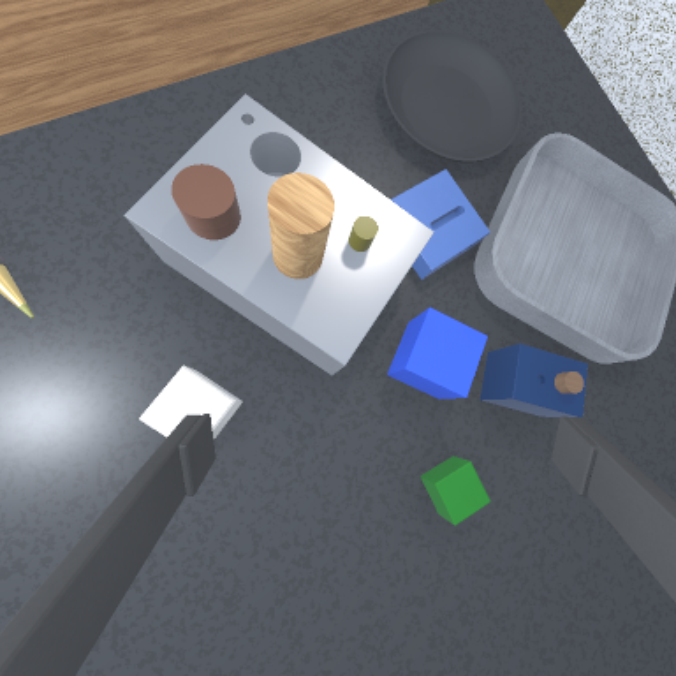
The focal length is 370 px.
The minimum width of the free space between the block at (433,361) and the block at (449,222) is 4.1 centimetres.
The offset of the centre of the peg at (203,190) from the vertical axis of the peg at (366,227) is 9.1 centimetres.
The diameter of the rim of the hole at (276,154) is 3.2 centimetres.
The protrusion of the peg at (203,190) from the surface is 2.7 centimetres.
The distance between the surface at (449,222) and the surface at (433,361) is 13.0 centimetres.
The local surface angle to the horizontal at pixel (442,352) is 0°.
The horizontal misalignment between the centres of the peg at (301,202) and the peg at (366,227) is 4.2 centimetres.
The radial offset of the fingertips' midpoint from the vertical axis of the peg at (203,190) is 14.6 centimetres.
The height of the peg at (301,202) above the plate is 6.2 centimetres.
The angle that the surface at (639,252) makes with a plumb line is 90°.
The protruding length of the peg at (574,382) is 1.1 centimetres.
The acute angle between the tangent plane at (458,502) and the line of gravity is 89°.
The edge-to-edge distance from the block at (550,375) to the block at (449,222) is 8.6 centimetres.
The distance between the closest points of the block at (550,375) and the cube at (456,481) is 5.3 centimetres.
